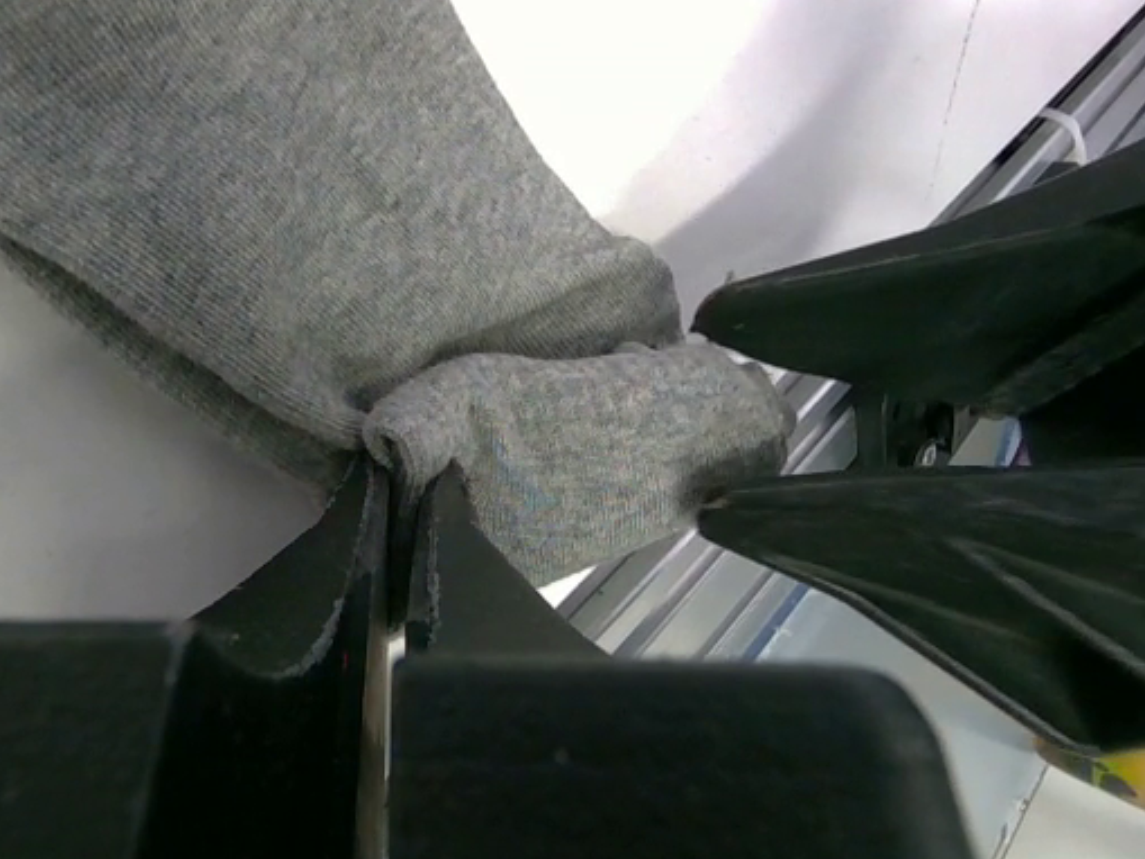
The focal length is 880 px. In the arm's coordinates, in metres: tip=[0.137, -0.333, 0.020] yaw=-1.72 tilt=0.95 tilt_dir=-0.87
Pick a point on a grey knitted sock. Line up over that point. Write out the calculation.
Grey knitted sock: pixel (169, 57)
Spot straight below the gripper: (354, 453)
Gap right in the picture ≈ -0.035 m
Gap up in the picture ≈ 0.066 m
Picture right, in the arm's axes = (cos(yaw), sin(yaw)) = (cos(-1.72), sin(-1.72)) = (-0.149, -0.989)
Picture up, in the arm's axes = (-sin(yaw), cos(yaw)) = (0.989, -0.149)
Move = gap right × picture right + gap up × picture up = -0.035 × (-0.149, -0.989) + 0.066 × (0.989, -0.149) = (0.070, 0.025) m
Target = tip + move = (0.137, -0.333) + (0.070, 0.025) = (0.207, -0.308) m
Distance to move = √(0.070² + 0.025²) = 0.074 m
Lined up before moving (within 0.02 m)? 0.074 ≥ 0.02, so no
